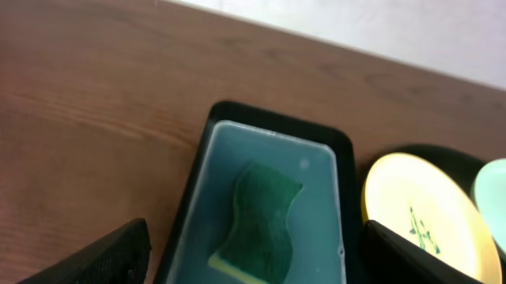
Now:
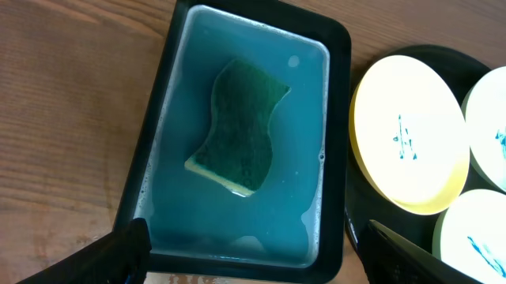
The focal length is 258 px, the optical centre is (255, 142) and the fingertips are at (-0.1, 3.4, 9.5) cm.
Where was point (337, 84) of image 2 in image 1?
[345, 181]
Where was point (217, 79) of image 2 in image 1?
[239, 180]
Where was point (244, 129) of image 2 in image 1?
[265, 224]
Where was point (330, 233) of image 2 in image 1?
out of view
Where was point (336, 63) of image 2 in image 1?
[341, 162]
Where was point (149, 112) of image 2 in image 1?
[180, 210]
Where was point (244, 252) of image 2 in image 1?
out of view
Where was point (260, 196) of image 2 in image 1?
out of view
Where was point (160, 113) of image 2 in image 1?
[187, 211]
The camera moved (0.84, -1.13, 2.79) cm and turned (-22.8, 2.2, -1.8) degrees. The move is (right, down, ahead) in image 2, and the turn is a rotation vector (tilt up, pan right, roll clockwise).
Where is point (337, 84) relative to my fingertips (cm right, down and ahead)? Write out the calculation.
In image 1: (345, 181)
Lens distortion: small
Corrected for the turn = (345, 181) rotated by (22.8, -2.2, 1.8) degrees = (336, 80)
Disparity in y = 80 - 84 = -4 px, too small to triangulate
Depth by eye ≈ 28.9 cm
Right of the camera = (x - centre x) · depth / focal length = (337 - 255) · 28.9 / 258 = 9.2 cm
Down from the camera = (y - centre y) · depth / focal length = (84 - 142) · 28.9 / 258 = -6.5 cm
Offset = (right, down, depth) - fingertips = (9.2, -6.5, 28.9) - (-0.1, 3.4, 9.5) = (9.3, -9.9, 19.4) cm
Between the fingers? no
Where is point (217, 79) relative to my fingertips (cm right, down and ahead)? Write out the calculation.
In image 1: (239, 180)
Lens distortion: small
Corrected for the turn = (239, 180) rotated by (22.8, -2.2, 1.8) degrees = (229, 75)
Disparity in x = 229 - 217 = 12 px
Pixels from centre = 229 - 255 = -26 px
Depth = (focal length · move right - pixels from centre · move ahead) / disparity = (258 · 0.84 - (-26) · 2.79) / 12 = (216.72 - (-72.54)) / 12 = 289.26 / 12 = 24.1 cm
Right of the camera = (x - centre x) · depth / focal length = (217 - 255) · 24.1 / 258 = -3.5 cm
Down from the camera = (y - centre y) · depth / focal length = (79 - 142) · 24.1 / 258 = -5.9 cm
Offset = (right, down, depth) - fingertips = (-3.5, -5.9, 24.1) - (-0.1, 3.4, 9.5) = (-3.4, -9.3, 14.6) cm
Between the fingers? no
